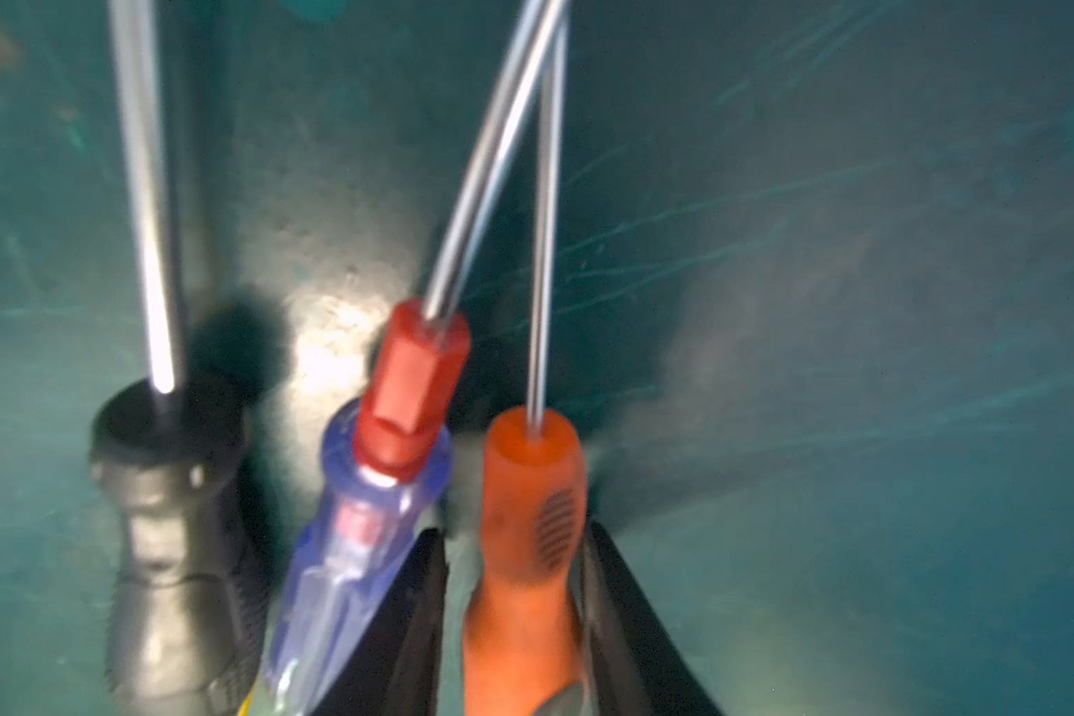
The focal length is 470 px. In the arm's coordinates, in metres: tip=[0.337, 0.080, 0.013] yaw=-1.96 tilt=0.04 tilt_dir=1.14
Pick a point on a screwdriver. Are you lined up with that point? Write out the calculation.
Screwdriver: at (171, 432)
Where the gripper would land: (524, 579)
Error right in the picture: about -0.053 m
Error up in the picture: about 0.041 m
Picture right, in the arm's axes = (cos(yaw), sin(yaw)) = (cos(-1.96), sin(-1.96)) = (-0.379, -0.925)
Picture up, in the arm's axes = (-sin(yaw), cos(yaw)) = (0.925, -0.379)
Move = error right * picture right + error up * picture up = -0.053 * (-0.379, -0.925) + 0.041 * (0.925, -0.379) = (0.058, 0.033) m
New position = tip + move = (0.337, 0.080) + (0.058, 0.033) = (0.395, 0.113) m
Length of the move = sqrt(0.058^2 + 0.033^2) = 0.067 m
Lined up (within 0.02 m)? 0.067 >= 0.02, so no
